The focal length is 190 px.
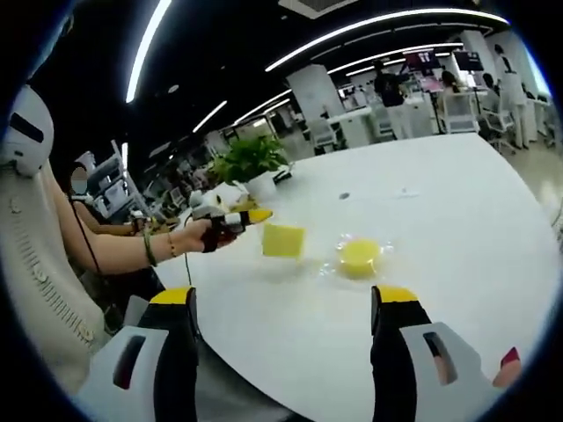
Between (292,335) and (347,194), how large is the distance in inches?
19.50

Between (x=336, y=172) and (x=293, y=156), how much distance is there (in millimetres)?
5107

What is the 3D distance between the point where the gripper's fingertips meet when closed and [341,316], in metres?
0.219

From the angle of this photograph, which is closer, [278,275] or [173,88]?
[278,275]

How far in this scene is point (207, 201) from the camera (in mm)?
403

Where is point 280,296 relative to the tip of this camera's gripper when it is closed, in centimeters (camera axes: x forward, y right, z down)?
(25.0, -1.7, 14.1)

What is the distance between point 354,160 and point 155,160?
20.312ft

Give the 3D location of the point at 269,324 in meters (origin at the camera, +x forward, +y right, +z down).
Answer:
(0.319, -0.027, 0.234)

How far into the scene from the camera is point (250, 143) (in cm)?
83.5

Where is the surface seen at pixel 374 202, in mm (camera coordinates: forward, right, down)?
(517, 277, -16)

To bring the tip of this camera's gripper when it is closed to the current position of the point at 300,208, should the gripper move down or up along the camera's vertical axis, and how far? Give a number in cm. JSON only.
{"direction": "up", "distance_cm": 5.2}

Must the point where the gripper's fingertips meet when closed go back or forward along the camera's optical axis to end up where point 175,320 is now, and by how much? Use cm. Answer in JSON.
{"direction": "back", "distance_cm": 6.1}

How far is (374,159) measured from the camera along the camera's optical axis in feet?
2.594

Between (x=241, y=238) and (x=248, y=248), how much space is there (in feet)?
0.318

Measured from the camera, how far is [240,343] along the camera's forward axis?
11.70 inches

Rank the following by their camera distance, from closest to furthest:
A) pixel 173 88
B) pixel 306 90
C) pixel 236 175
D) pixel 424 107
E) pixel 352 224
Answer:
pixel 352 224, pixel 236 175, pixel 424 107, pixel 173 88, pixel 306 90

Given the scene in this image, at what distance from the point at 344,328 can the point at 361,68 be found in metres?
6.788

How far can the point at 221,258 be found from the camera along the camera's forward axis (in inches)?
24.79

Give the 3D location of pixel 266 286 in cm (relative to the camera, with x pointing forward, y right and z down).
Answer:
(42.4, -4.1, 19.1)

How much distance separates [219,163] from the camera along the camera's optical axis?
0.889 m

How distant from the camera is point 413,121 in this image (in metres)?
2.092

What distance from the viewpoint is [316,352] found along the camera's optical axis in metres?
0.232

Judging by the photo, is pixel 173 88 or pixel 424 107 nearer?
pixel 424 107

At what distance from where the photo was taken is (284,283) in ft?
1.336

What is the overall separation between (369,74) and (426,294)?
6.662 meters

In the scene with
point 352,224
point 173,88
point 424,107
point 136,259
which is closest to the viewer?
point 136,259

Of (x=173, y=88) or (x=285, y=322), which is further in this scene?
(x=173, y=88)
